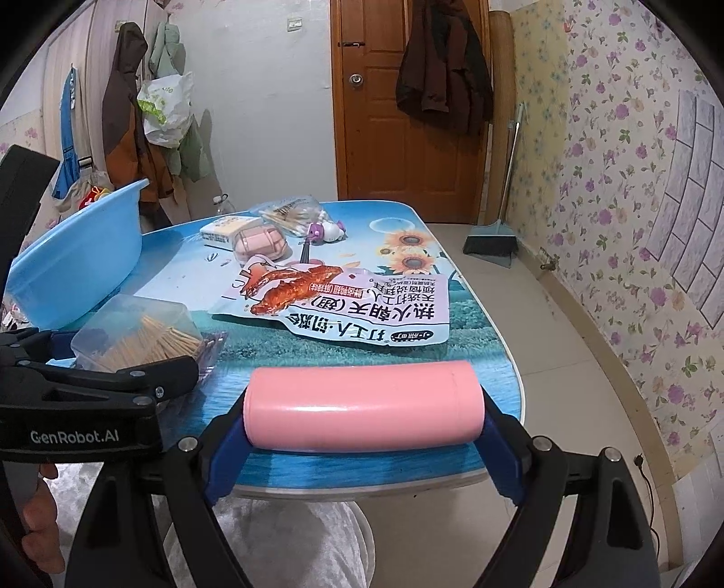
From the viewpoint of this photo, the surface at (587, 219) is 79 centimetres away.
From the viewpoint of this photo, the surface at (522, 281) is 117 centimetres away.
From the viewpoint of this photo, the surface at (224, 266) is 23 centimetres away.
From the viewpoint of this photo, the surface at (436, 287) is 17 centimetres away.
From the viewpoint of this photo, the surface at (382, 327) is 16 centimetres away.
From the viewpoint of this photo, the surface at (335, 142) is 133 centimetres away.
